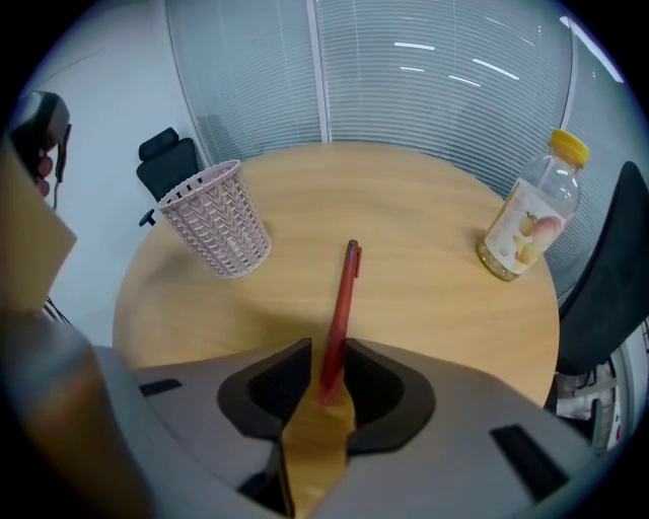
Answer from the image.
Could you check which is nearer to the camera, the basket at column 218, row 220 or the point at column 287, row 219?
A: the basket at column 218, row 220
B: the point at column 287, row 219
A
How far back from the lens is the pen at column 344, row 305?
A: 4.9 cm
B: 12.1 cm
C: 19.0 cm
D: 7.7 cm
B
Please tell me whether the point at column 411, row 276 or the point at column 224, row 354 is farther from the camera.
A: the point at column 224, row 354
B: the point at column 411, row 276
B
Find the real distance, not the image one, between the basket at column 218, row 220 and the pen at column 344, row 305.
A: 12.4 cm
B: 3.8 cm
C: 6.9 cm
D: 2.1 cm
A
